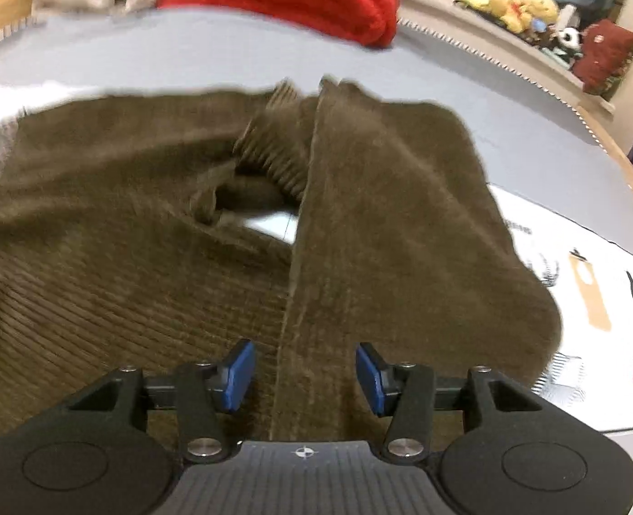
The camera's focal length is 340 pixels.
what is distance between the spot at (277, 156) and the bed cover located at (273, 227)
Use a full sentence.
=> The distance separating the spot at (277, 156) and the bed cover located at (273, 227) is roughly 2.3 inches.
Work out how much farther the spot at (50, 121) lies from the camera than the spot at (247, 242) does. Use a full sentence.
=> Along the optical axis, the spot at (50, 121) lies beyond the spot at (247, 242) by 1.8 inches.
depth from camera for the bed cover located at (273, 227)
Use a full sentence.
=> Seen from the camera, the bed cover located at (273, 227) lies at a depth of 10.2 inches.
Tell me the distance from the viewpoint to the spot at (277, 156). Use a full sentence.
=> The z-distance from the camera to the spot at (277, 156) is 10.5 inches.
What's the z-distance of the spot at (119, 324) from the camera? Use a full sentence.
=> As far as I can tell, the spot at (119, 324) is 7.2 inches from the camera.
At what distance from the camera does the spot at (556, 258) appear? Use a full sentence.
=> The spot at (556, 258) appears at a camera distance of 14.0 inches.
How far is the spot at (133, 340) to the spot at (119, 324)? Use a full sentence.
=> Measured point to point, the spot at (133, 340) and the spot at (119, 324) are 0.6 inches apart.
